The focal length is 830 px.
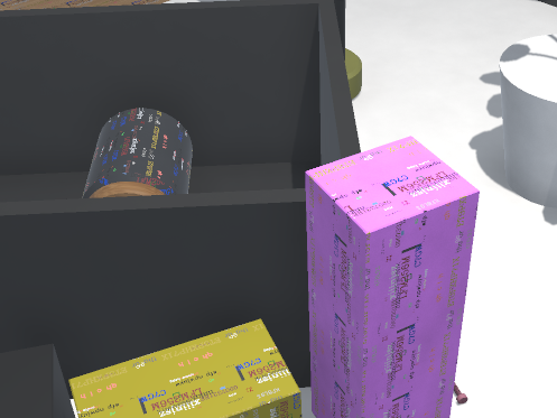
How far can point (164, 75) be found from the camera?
2.522 feet

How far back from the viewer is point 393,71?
0.977m

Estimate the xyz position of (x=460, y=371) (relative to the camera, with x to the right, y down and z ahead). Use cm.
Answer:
(13.4, 12.0, 61.0)

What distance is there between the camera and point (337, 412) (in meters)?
0.538

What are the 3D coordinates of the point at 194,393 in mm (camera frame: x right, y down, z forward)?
(-50, 110, 495)

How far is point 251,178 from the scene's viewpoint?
2.660 ft

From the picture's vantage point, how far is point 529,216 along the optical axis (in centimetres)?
75.0

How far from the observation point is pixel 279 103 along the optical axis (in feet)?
2.589

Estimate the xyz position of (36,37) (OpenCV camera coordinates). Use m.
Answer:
(-0.215, -0.152, 0.743)

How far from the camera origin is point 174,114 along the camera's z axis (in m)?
0.794

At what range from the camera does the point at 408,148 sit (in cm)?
47.3

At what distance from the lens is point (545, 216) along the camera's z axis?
749 millimetres
